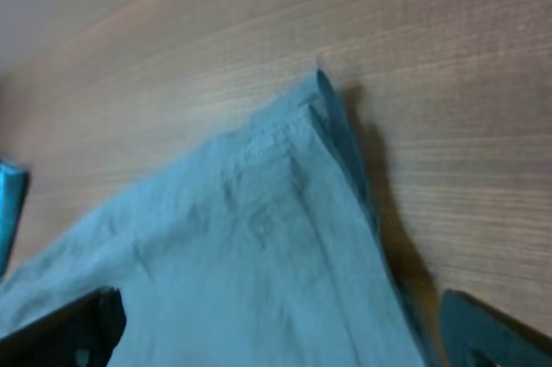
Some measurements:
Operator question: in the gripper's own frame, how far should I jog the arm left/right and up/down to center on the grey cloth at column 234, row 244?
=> 0.033 metres to the left / 0.066 metres down
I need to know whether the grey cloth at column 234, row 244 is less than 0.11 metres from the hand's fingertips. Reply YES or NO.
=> NO
